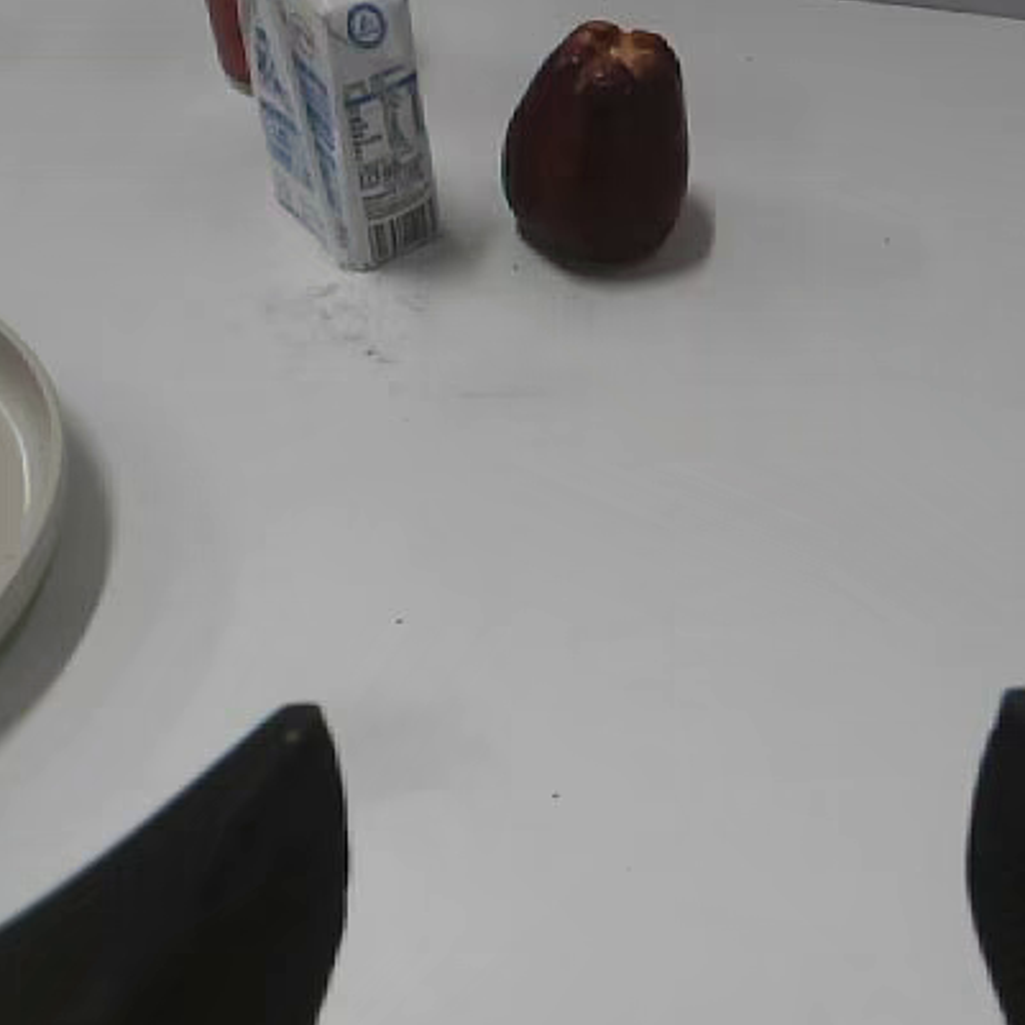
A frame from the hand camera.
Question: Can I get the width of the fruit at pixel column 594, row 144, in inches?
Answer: 2.8

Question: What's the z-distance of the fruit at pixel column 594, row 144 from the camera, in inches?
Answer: 18.1

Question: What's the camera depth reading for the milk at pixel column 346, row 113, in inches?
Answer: 17.7

